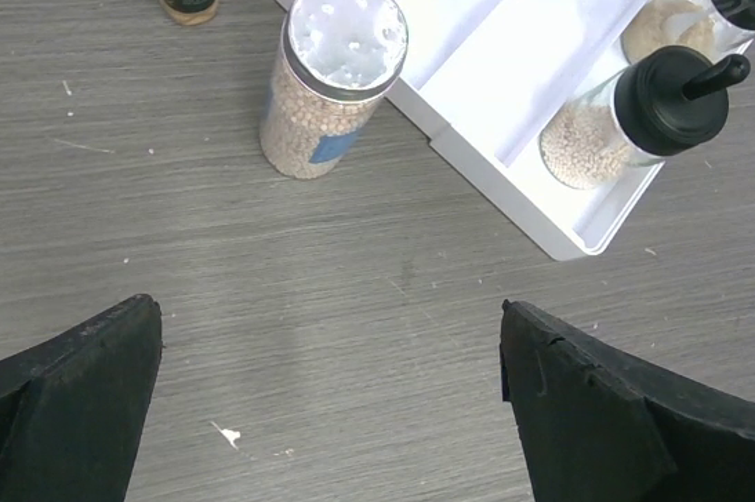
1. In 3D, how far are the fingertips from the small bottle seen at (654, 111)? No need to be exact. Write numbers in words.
Two hundred eighty-one millimetres.
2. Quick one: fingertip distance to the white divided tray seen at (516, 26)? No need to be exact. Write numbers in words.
Three hundred eighty-three millimetres.
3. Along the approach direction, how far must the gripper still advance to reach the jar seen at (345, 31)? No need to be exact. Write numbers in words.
One hundred sixty millimetres.
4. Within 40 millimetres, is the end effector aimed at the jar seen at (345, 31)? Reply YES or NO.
YES.
